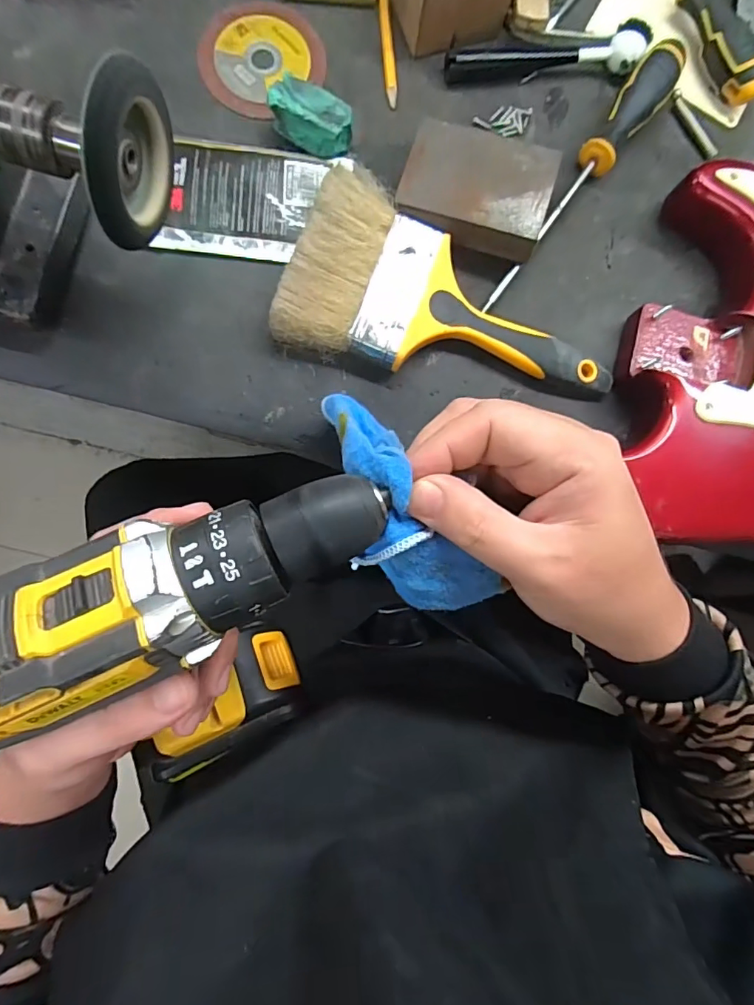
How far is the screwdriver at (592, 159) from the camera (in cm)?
35.4
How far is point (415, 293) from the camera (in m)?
0.32
